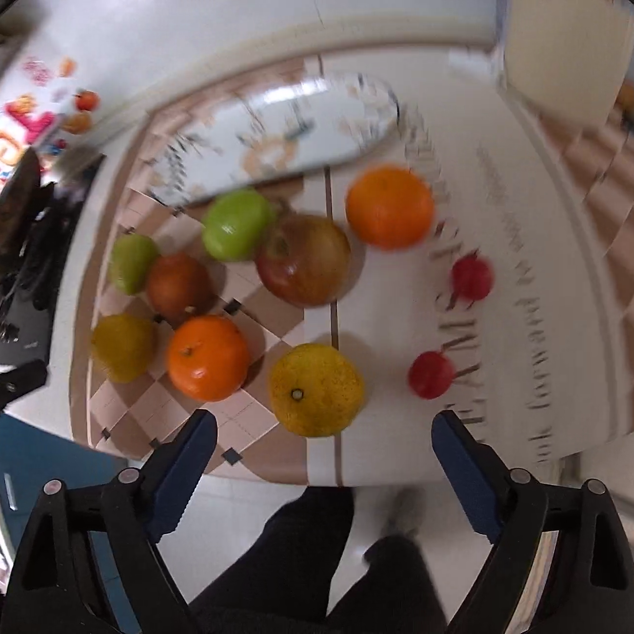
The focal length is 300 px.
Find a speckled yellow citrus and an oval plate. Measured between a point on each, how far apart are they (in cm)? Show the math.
Speckled yellow citrus: at (317, 388), depth ≈ 15.9 cm
Oval plate: at (272, 142), depth ≈ 26.2 cm
Difference across the image ≈ 23.0 cm
Depth difference = 26.2 − 15.9 = 10.3 cm
Distance = √(difference across the image² + depth difference²) = √(23.0² + 10.3²) = 25.2 cm
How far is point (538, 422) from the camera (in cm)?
16.4
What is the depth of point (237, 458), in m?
0.208
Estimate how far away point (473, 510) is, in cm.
6.9
